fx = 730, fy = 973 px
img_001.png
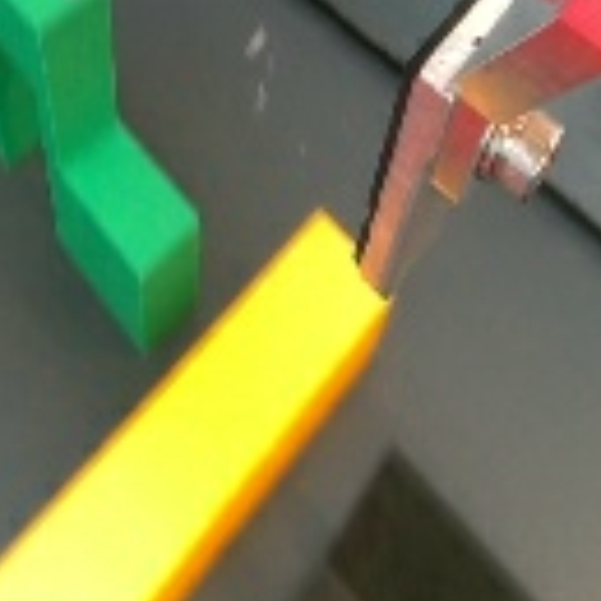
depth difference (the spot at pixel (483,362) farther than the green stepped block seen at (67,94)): 6.7 cm
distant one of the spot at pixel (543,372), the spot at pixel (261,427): The spot at pixel (543,372)
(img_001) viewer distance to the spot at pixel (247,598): 26.4 cm
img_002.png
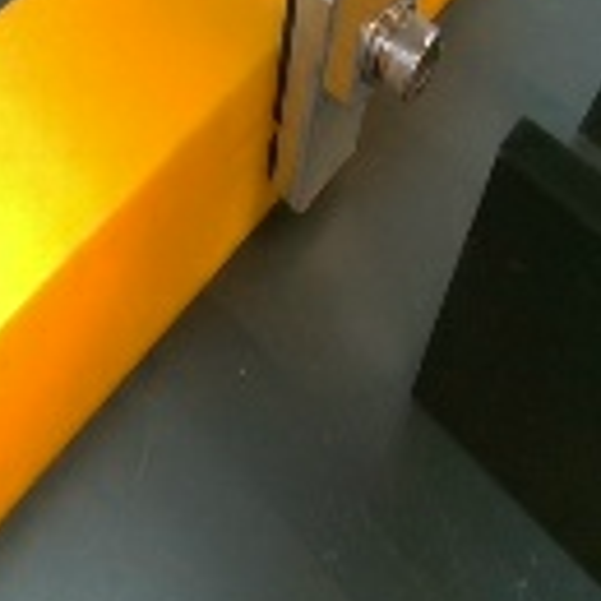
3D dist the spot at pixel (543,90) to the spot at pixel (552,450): 7.8 cm
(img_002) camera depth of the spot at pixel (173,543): 11.8 cm
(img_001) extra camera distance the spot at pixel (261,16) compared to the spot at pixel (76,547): 16.5 cm
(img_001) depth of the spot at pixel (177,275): 28.1 cm
